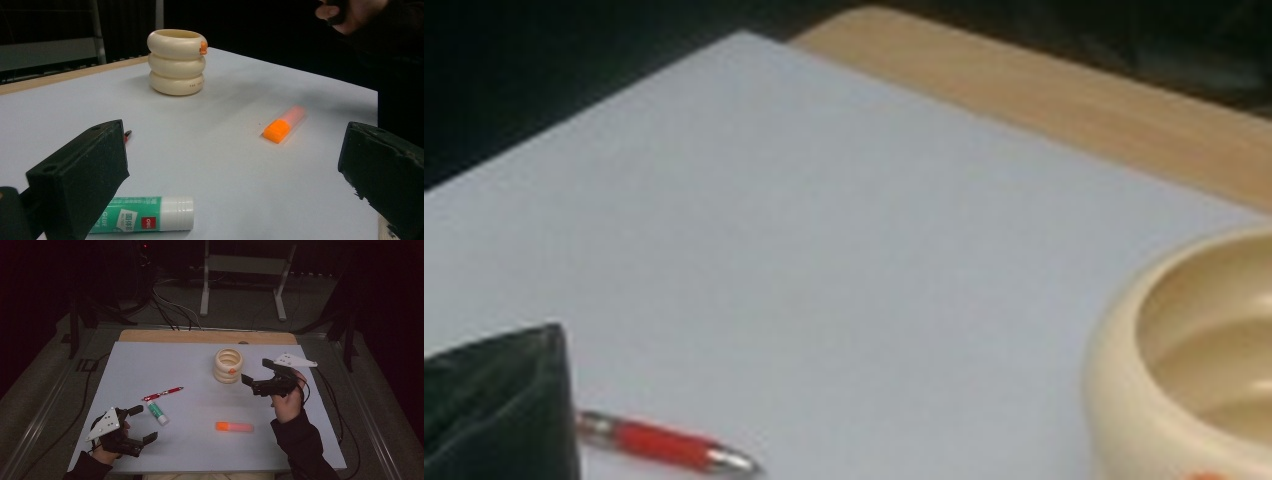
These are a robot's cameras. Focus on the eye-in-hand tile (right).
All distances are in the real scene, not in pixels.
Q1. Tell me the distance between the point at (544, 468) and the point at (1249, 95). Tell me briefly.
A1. approx 169.4 cm

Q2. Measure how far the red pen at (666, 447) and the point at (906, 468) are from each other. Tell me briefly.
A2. Around 8.5 cm, point to point.

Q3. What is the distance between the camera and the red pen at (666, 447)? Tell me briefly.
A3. The red pen at (666, 447) sits about 37.8 cm away.

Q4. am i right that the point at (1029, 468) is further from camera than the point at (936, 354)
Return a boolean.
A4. False

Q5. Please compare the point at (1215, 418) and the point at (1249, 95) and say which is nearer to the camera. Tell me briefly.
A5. The point at (1215, 418) sits closer.

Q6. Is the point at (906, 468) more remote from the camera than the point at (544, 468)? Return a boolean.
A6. True

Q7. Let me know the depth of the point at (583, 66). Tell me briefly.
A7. Approximately 121.5 cm.

